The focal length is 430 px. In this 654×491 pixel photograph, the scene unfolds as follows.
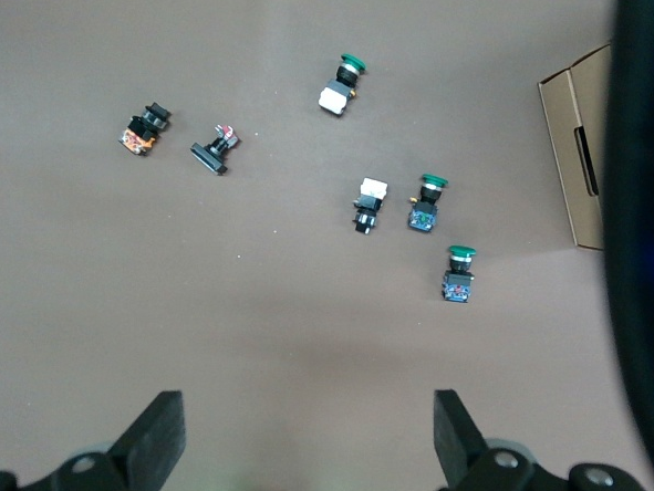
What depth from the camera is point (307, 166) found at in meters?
0.633

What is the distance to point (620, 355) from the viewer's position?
51.3cm

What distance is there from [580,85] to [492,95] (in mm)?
127

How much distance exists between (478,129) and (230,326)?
473 mm

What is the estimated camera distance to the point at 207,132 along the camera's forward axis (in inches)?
25.11

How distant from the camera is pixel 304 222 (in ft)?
2.106

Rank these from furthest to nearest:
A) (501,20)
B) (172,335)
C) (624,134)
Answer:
(172,335)
(501,20)
(624,134)

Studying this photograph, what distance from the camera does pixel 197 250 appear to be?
2.157ft

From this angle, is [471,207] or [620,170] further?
[471,207]

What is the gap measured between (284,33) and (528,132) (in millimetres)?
377

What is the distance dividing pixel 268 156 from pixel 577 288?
49.8 cm

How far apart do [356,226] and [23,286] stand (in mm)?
536

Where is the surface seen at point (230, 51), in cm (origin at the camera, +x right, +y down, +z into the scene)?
(-14.0, -28.2, 62.4)

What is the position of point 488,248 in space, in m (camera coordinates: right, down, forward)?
(0.239, 0.004, 0.627)

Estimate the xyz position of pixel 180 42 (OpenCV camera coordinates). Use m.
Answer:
(-0.213, -0.296, 0.627)

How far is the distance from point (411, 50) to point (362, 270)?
32.5 cm

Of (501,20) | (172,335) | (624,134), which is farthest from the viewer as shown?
(172,335)

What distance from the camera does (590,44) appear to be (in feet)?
1.925

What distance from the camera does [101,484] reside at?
0.326ft

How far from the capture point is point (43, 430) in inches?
27.79

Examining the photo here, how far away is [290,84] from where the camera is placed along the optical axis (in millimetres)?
623

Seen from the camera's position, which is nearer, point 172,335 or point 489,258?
point 489,258
